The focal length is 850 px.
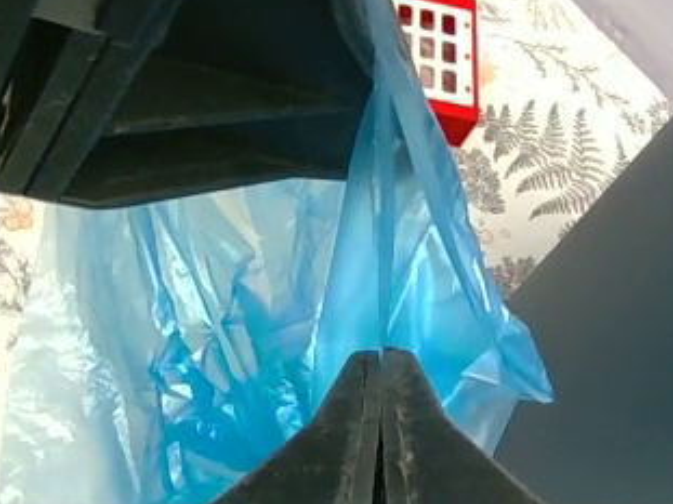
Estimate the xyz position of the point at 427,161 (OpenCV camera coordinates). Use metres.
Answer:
(0.017, -0.017, 0.161)

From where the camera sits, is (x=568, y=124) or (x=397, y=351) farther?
(x=568, y=124)

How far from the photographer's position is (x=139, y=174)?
14.9 cm

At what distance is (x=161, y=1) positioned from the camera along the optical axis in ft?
0.316

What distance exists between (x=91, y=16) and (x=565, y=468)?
30.0 centimetres

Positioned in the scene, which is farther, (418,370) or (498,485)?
(418,370)

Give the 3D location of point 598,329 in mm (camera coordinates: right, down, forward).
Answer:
(93, 28, 295)

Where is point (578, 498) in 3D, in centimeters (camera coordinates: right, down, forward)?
(10.2, 10.3, 34.8)

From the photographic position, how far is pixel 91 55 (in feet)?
0.362

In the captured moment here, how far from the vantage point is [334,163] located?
0.170m

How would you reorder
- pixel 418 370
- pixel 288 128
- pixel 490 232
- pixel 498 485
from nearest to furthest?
1. pixel 498 485
2. pixel 418 370
3. pixel 288 128
4. pixel 490 232

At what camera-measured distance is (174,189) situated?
0.153 meters

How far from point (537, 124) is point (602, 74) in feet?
0.247

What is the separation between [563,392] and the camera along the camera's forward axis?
12.86 inches

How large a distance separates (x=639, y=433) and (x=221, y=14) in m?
0.221

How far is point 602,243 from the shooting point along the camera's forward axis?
30.2 centimetres

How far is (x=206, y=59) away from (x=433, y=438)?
72mm

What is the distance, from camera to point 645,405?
275mm

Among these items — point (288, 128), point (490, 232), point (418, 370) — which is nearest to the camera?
point (418, 370)

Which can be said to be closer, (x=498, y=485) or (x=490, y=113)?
(x=498, y=485)

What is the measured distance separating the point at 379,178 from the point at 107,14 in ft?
0.244

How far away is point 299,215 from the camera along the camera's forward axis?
0.208m
